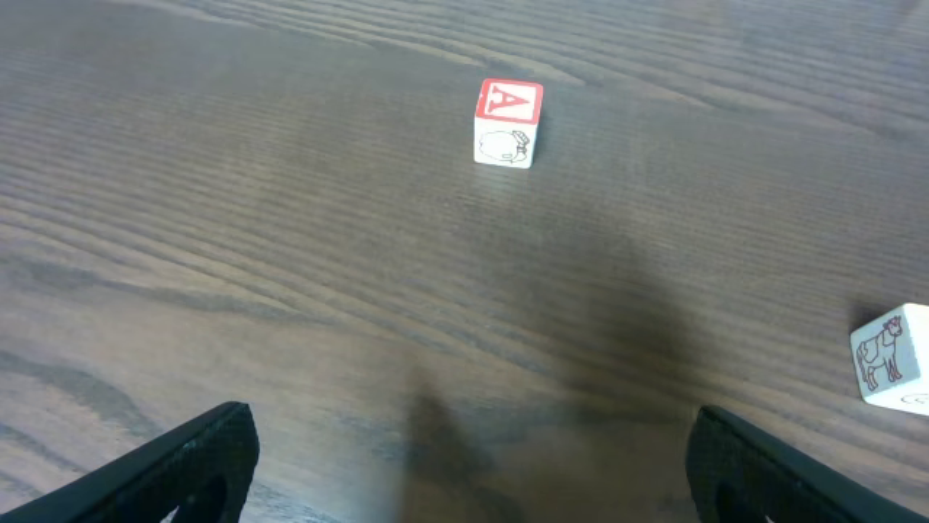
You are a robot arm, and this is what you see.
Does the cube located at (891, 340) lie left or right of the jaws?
Right
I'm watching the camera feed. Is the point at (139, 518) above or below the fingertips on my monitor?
Below
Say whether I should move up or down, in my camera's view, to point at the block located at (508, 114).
Up
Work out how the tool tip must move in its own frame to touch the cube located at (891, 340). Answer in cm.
15.8 cm right; 3.0 cm down; 7.2 cm forward
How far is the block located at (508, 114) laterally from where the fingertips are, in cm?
2.0 cm right
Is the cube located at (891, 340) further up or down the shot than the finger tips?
Up
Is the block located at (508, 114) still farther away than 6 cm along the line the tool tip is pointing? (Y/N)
Y
